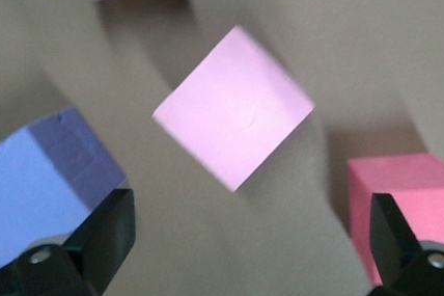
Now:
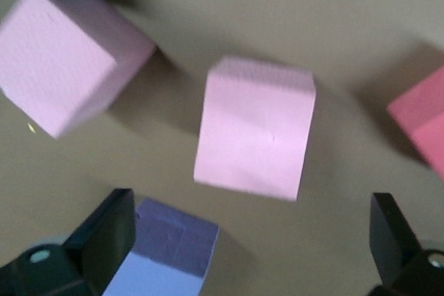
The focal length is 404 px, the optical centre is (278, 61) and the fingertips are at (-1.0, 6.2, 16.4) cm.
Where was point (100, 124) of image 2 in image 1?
[81, 9]
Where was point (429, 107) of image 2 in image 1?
[394, 180]
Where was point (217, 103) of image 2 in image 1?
[226, 56]
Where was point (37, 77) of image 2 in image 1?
out of view
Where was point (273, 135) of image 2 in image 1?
[254, 119]
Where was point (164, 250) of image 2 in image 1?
[69, 165]
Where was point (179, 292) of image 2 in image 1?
[61, 214]
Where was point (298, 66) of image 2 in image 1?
[296, 77]
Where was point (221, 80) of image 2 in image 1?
[242, 40]
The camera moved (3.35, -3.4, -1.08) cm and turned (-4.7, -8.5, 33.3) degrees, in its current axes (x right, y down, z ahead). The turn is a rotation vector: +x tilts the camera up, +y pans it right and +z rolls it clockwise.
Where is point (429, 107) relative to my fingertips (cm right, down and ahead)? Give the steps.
Match in image 1: (394, 180)
Lens distortion: small
Corrected for the turn = (394, 180) rotated by (4.7, 8.5, -33.3) degrees = (498, 49)
Shift in x = 498 - 429 = 69 px
Pixels from centre = 498 - 278 = 220 px
Depth = (focal length × move right - pixels from centre × move ahead) / shift = (404 × 3.35 - 220 × (-1.08)) / 69 = (1353.4 - (-237.6)) / 69 = 1591 / 69 = 23.1 cm
Right of the camera = (x - centre x) × depth / focal length = (429 - 278) × 23.1 / 404 = 8.6 cm
Down from the camera = (y - centre y) × depth / focal length = (107 - 61) × 23.1 / 404 = 2.6 cm
From the fingertips = (right, down, depth) - fingertips = (8.6, 2.6, 23.1) - (-1.0, 6.2, 16.4) = (9.6, -3.6, 6.7) cm
Is that point where the fingertips would close? no
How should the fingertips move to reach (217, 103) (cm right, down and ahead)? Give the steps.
Match in image 1: (226, 56)
Lens distortion: small
Corrected for the turn = (226, 56) rotated by (4.7, 8.5, -33.3) degrees = (279, 37)
Shift in y = 37 - 103 = -66 px
Pixels from centre = 37 - 61 = -24 px
Depth = (focal length × move down - pixels from centre × move ahead) / shift = (404 × (-3.4) - (-24) × (-1.08)) / (-66) = (-1373.6 - 25.92) / (-66) = -1399.52 / (-66) = 21.2 cm
Right of the camera = (x - centre x) × depth / focal length = (217 - 278) × 21.2 / 404 = -3.2 cm
Down from the camera = (y - centre y) × depth / focal length = (103 - 61) × 21.2 / 404 = 2.2 cm
From the fingertips = (right, down, depth) - fingertips = (-3.2, 2.2, 21.2) - (-1.0, 6.2, 16.4) = (-2.2, -4.0, 4.8) cm
Is that point where the fingertips would close? no
